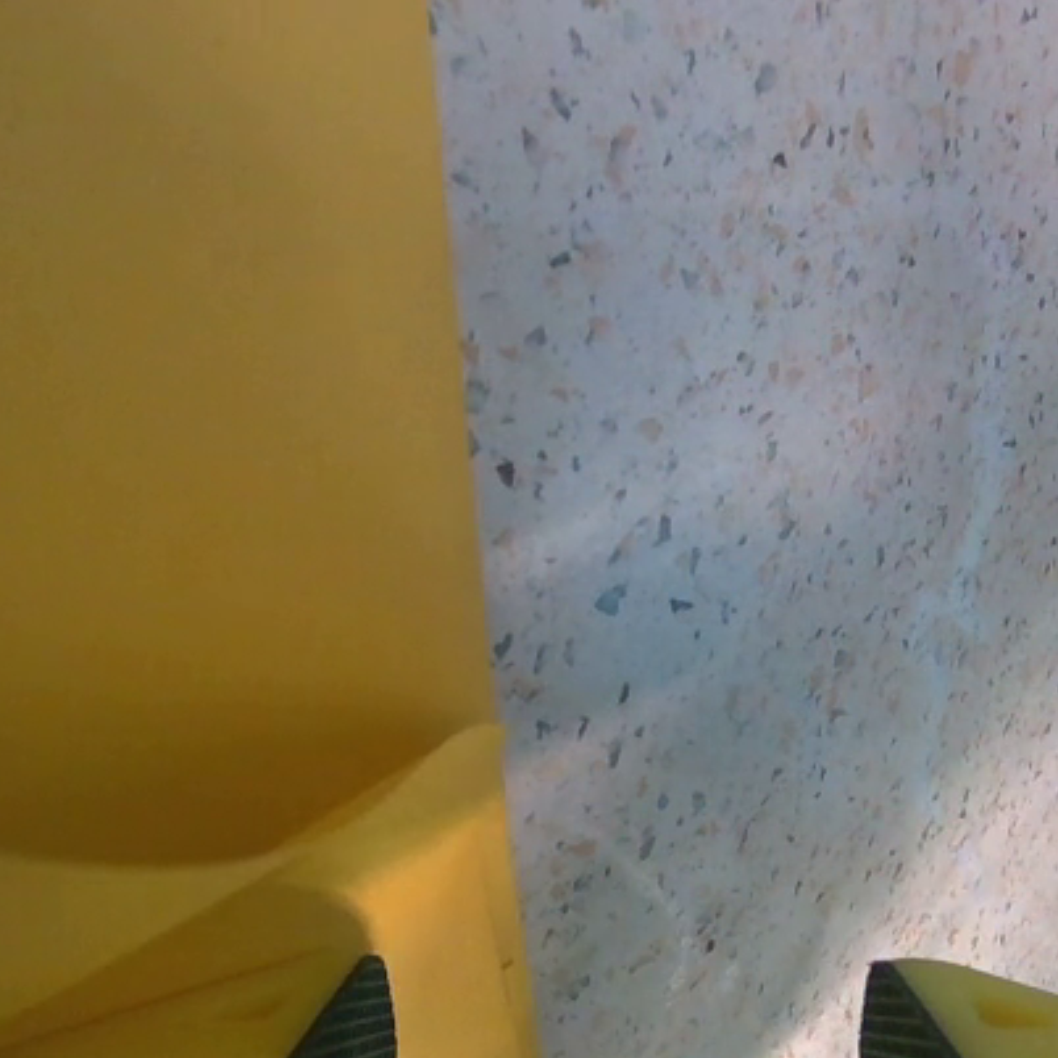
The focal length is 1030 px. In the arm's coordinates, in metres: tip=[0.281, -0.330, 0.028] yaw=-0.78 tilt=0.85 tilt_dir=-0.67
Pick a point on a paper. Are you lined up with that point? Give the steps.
Paper: pixel (85, 393)
Where the gripper would land if it went straight down: (486, 915)
Error right in the image ≈ -0.029 m
Error up in the image ≈ 0.057 m
Image right, in the arm's axes = (cos(yaw), sin(yaw)) = (cos(-0.78), sin(-0.78)) = (0.711, -0.703)
Image up, in the arm's axes = (-sin(yaw), cos(yaw)) = (0.703, 0.711)
Move = error right * image right + error up * image up = -0.029 * (0.711, -0.703) + 0.057 * (0.703, 0.711) = (0.019, 0.061) m
Target = tip + move = (0.281, -0.330) + (0.019, 0.061) = (0.300, -0.269) m
Length of the move = sqrt(0.019^2 + 0.061^2) = 0.064 m
Lined up (within 0.02 m)? 0.064 >= 0.02, so no
